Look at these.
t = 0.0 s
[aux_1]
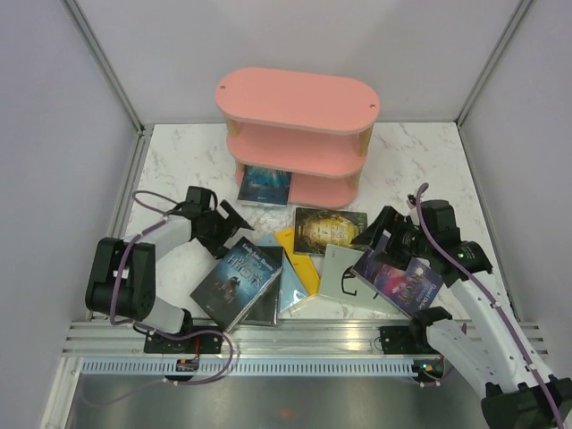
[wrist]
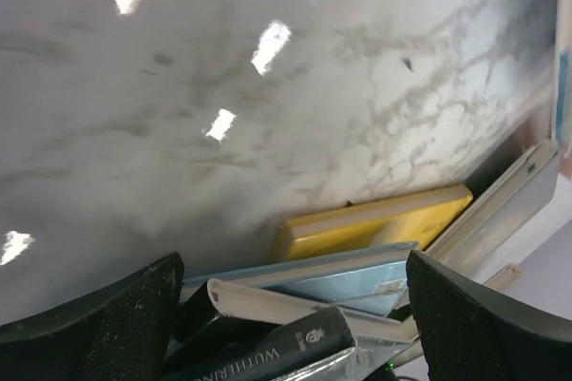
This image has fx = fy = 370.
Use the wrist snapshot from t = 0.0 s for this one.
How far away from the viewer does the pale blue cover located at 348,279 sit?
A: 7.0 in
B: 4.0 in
A
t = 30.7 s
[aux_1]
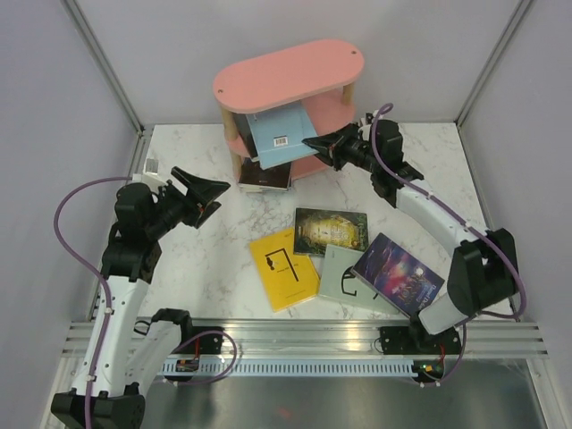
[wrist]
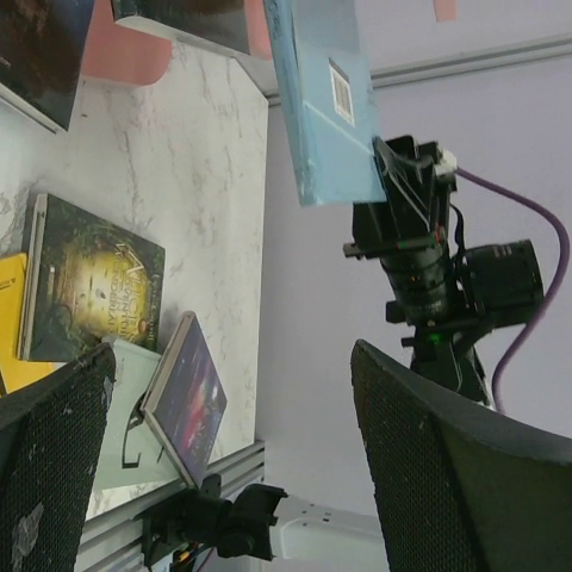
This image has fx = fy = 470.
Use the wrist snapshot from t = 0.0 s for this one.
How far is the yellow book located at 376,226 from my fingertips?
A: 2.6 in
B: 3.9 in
A
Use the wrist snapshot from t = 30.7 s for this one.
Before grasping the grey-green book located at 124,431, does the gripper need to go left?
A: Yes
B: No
A
